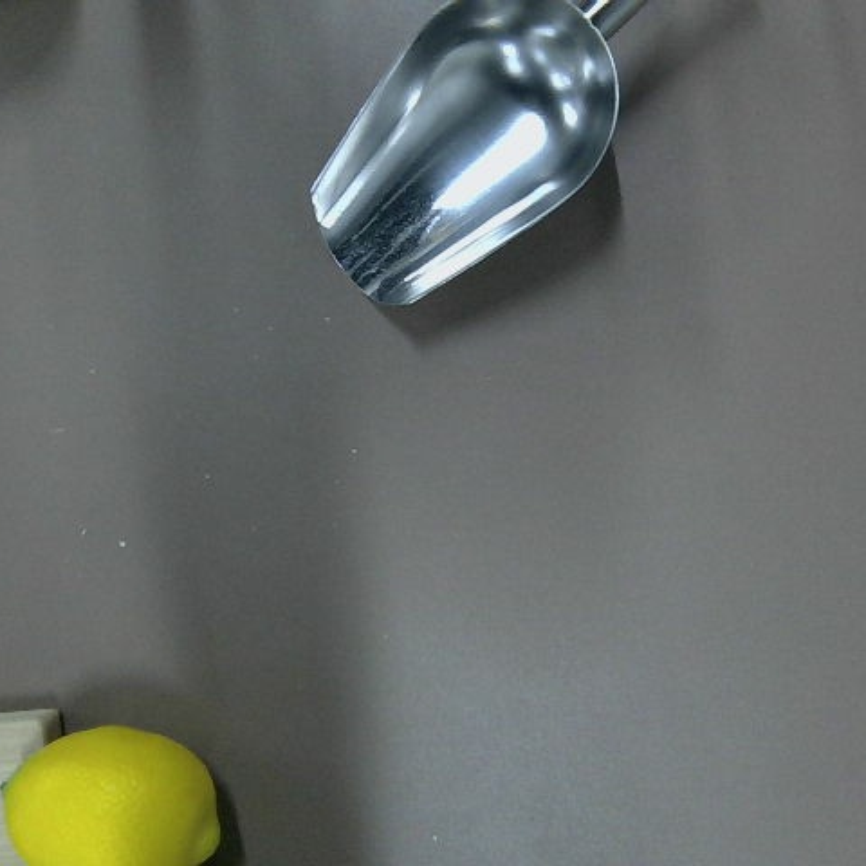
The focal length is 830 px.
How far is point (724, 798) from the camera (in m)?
0.377
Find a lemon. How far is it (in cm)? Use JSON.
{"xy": [110, 794], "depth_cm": 33.8}
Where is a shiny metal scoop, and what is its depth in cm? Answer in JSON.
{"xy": [488, 125], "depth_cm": 36.3}
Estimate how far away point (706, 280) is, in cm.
38.3
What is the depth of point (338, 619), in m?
0.390
